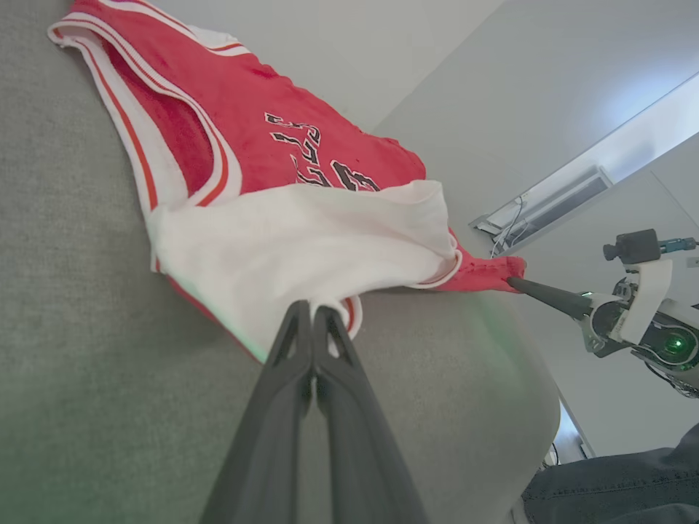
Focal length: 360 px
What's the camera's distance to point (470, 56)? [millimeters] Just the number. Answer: 745
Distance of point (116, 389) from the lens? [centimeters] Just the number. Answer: 12.5
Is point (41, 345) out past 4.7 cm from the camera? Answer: Yes.
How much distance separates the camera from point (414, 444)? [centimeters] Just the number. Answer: 24.0
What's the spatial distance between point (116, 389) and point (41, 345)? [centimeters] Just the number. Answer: 3.0
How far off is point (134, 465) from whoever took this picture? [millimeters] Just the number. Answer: 118
